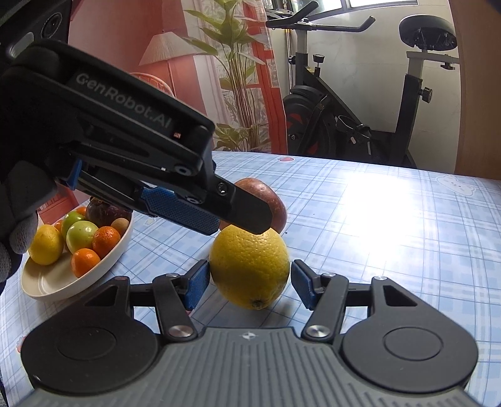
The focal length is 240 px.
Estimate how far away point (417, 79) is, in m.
0.556
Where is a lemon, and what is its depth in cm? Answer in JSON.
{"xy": [249, 266], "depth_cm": 12.0}
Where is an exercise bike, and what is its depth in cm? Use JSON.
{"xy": [322, 126], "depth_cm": 105.4}
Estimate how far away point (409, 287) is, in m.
0.142
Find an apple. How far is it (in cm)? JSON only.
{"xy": [79, 236], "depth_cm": 22.3}
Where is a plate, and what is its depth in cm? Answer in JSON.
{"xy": [54, 281], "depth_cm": 21.7}
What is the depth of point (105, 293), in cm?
7.2
